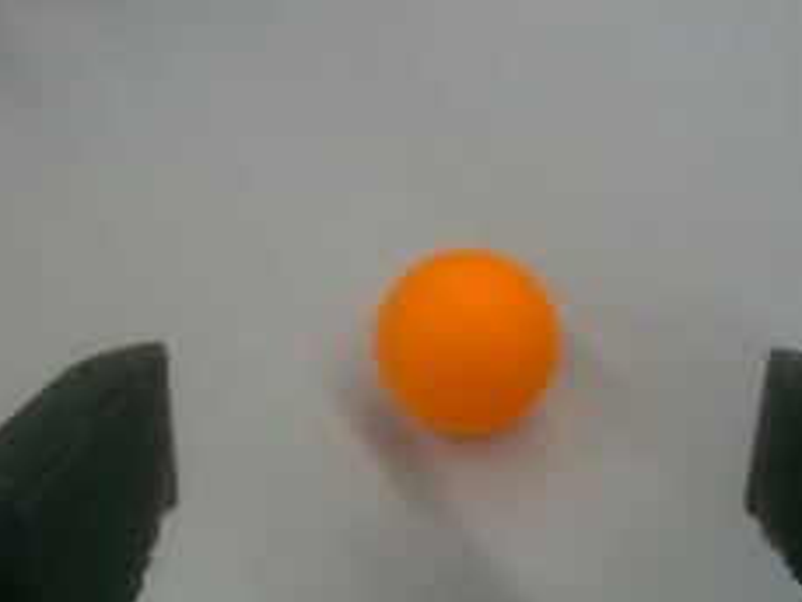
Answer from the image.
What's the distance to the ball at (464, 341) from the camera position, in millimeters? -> 151mm
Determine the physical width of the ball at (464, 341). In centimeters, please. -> 3.8cm
